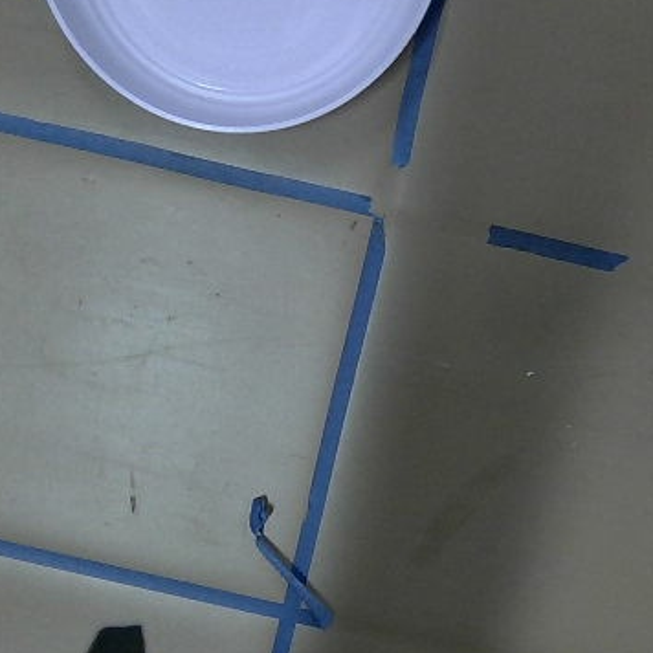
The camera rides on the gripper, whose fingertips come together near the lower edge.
In the end effector's frame, what displacement reaches the plate at (239, 8)?
Left by 6.5 centimetres, up by 18.9 centimetres, forward by 28.7 centimetres

